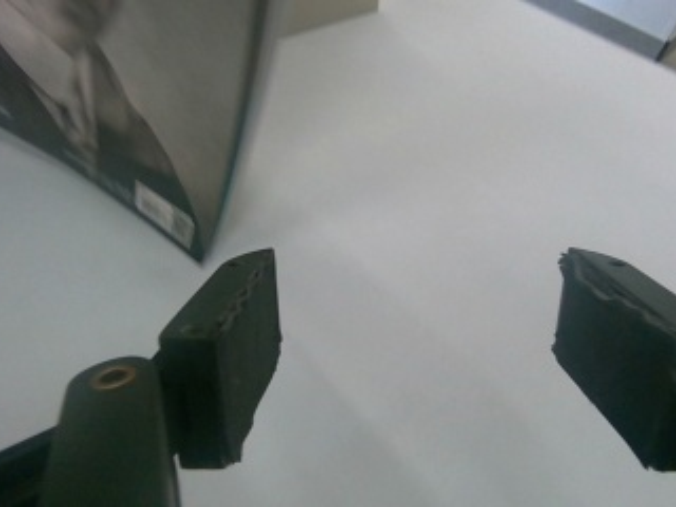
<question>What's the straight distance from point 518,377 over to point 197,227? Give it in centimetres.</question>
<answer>16.0 centimetres</answer>
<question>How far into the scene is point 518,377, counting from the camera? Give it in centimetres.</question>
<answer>19.3 centimetres</answer>
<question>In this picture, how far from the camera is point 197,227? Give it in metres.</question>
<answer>0.221 metres</answer>
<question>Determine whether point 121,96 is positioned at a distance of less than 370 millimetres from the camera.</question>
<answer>yes</answer>
